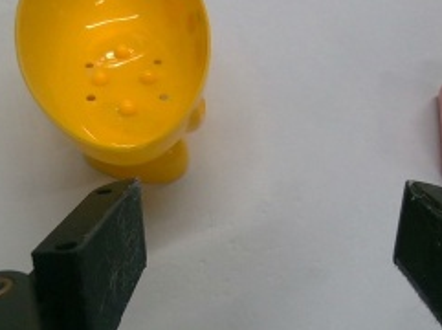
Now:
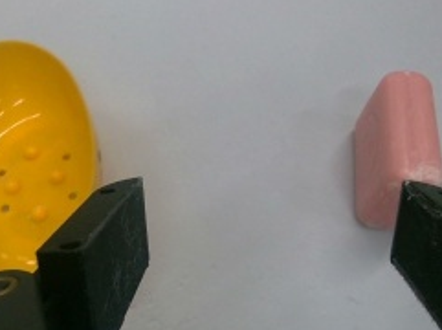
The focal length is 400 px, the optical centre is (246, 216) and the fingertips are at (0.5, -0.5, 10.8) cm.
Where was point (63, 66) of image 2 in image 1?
out of view
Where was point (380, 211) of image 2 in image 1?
out of view
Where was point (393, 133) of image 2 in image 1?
out of view
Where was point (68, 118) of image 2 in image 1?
[164, 26]
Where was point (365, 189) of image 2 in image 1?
out of view
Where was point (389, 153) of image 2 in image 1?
out of view
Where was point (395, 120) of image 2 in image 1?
out of view
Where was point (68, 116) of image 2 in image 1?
[164, 24]
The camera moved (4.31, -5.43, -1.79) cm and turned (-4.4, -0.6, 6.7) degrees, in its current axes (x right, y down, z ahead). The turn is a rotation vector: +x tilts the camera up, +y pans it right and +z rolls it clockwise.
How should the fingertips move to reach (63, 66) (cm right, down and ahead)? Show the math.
Match in image 1: out of view, so can't triangulate
Depth by eye: about 19.3 cm
Right of the camera = (x - centre x) * depth / focal length = (63 - 246) * 19.3 / 400 = -8.8 cm
Down from the camera = (y - centre y) * depth / focal length = (66 - 216) * 19.3 / 400 = -7.2 cm
Offset = (right, down, depth) - fingertips = (-8.8, -7.2, 19.3) - (0.5, -0.5, 10.8) = (-9.3, -6.7, 8.5) cm
Between the fingers? no
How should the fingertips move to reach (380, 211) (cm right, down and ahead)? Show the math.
Match in image 1: out of view, so can't triangulate
Depth by eye: about 21.4 cm
Right of the camera = (x - centre x) * depth / focal length = (380 - 246) * 21.4 / 400 = 7.2 cm
Down from the camera = (y - centre y) * depth / focal length = (211 - 216) * 21.4 / 400 = -0.3 cm
Offset = (right, down, depth) - fingertips = (7.2, -0.3, 21.4) - (0.5, -0.5, 10.8) = (6.7, 0.2, 10.6) cm
Between the fingers? no
